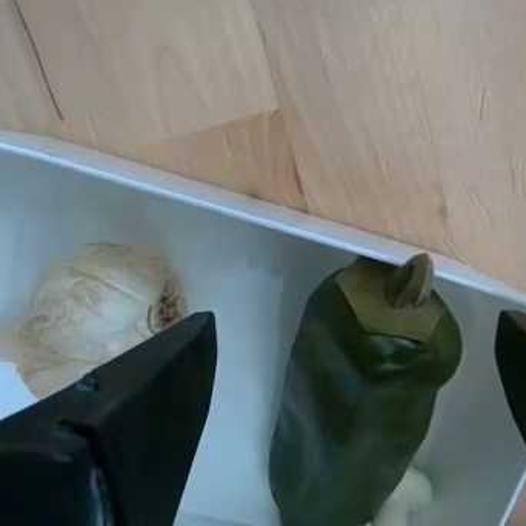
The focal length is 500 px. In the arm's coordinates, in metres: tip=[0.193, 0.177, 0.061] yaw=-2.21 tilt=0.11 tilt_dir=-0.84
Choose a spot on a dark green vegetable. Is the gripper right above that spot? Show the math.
Dark green vegetable: pixel (366, 388)
Going straight down, the gripper lands at: (367, 333)
Gap right in the image ≈ 0.001 m
Gap up in the image ≈ -0.014 m
Image right, in the arm's axes = (cos(yaw), sin(yaw)) = (cos(-2.21), sin(-2.21)) = (-0.597, -0.803)
Image up, in the arm's axes = (-sin(yaw), cos(yaw)) = (0.803, -0.597)
Move = gap right × image right + gap up × image up = 0.001 × (-0.597, -0.803) + (-0.014) × (0.803, -0.597) = (-0.012, 0.008) m
Target = tip + move = (0.193, 0.177) + (-0.012, 0.008) = (0.181, 0.185) m
Distance to move = √((-0.012)² + 0.008²) = 0.014 m
Lined up (within 0.02 m)? 0.014 < 0.02, so yes
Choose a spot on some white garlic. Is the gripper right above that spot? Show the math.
White garlic: pixel (82, 322)
Going straight down, the gripper lands at: (367, 333)
Gap right in the image ≈ -0.068 m
Gap up in the image ≈ -0.003 m
Image right, in the arm's axes = (cos(yaw), sin(yaw)) = (cos(-2.21), sin(-2.21)) = (-0.597, -0.803)
Image up, in the arm's axes = (-sin(yaw), cos(yaw)) = (0.803, -0.597)
Move = gap right × image right + gap up × image up = -0.068 × (-0.597, -0.803) + (-0.003) × (0.803, -0.597) = (0.038, 0.056) m
Target = tip + move = (0.193, 0.177) + (0.038, 0.056) = (0.231, 0.233) m
Distance to move = √(0.038² + 0.056²) = 0.068 m
Lined up (within 0.02 m)? 0.068 ≥ 0.02, so no
